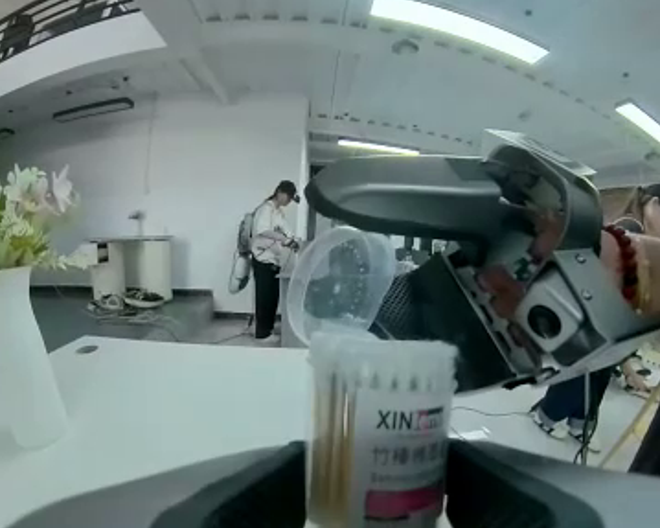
Prompt: Depth difference? the surface at x=234, y=109 vs. the surface at x=394, y=175. A rough figure will do. Write numbers in words.
Response: One hundred twenty-five inches

Prompt: Depth difference? the surface at x=453, y=179 vs. the cotton swab container at x=386, y=451. A rough figure will do. Write numbers in words.
Response: One inch

Prompt: Depth difference? the surface at x=401, y=57 vs. the surface at x=212, y=464. A rough figure will do. Write numbers in words.
Response: Ninety-two inches

Prompt: Depth difference? the surface at x=127, y=302 vs. the surface at x=431, y=519. A rough figure will do. Write numbers in words.
Response: One hundred two inches

